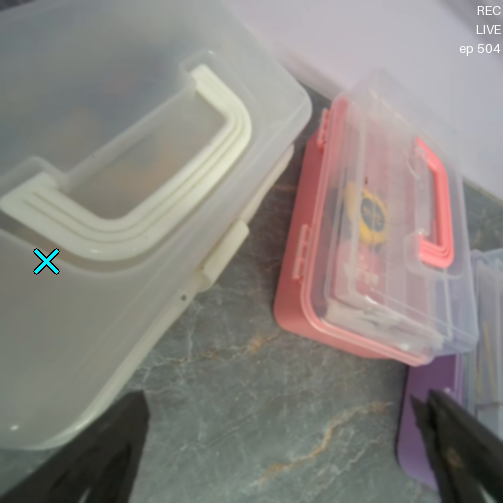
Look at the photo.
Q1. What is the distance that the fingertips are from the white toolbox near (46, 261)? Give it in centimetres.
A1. Approximately 10.7cm.

